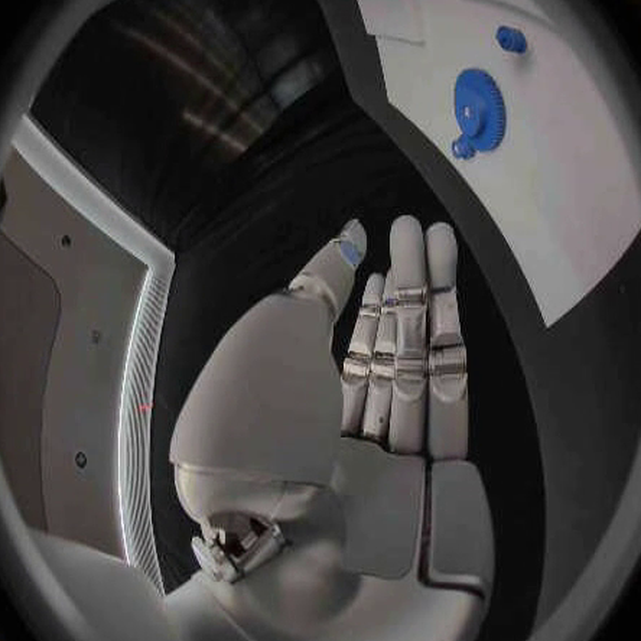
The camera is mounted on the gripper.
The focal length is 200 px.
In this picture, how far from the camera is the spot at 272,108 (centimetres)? 90.7 cm
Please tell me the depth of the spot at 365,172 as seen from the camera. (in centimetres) 86.5 cm
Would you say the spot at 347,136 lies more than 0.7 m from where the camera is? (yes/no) yes
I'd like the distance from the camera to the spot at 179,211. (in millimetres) 1330 mm
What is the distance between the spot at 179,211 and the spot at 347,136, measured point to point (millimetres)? 1423 mm
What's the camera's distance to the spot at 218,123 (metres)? 0.905 m
